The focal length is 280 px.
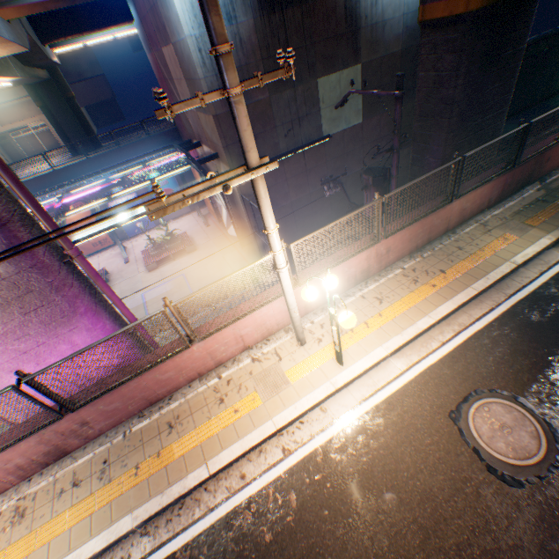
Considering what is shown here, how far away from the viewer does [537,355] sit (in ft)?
18.0

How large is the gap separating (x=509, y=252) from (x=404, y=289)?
9.66ft

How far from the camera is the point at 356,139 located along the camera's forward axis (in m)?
18.4

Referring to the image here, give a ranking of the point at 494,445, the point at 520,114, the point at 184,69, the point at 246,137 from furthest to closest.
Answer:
the point at 520,114, the point at 184,69, the point at 494,445, the point at 246,137

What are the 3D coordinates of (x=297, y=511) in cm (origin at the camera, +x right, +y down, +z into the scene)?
(30, 371, 451)

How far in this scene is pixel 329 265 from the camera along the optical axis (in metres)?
6.56

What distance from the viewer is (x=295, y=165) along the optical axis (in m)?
17.3

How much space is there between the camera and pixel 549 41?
25.3 metres

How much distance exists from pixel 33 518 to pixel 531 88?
4322 cm

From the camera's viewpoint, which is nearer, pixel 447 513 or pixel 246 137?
pixel 246 137

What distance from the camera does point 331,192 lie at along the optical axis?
12340 millimetres

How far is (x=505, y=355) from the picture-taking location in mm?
5602

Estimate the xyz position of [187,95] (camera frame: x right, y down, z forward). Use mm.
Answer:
(-5179, -10407, 15975)

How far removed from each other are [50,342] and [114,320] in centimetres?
134

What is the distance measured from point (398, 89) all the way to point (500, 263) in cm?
527

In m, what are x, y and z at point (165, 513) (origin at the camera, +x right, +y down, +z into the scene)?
(-1.95, 4.04, 4.85)

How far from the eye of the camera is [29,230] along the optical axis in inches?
213

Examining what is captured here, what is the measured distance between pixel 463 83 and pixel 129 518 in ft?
41.4

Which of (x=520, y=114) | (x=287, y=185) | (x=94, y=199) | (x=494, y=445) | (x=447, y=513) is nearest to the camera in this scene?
(x=447, y=513)

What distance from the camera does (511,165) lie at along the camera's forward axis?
8.07 m

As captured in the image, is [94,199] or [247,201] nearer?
[247,201]

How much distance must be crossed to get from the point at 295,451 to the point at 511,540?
318 centimetres

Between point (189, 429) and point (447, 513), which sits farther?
point (189, 429)
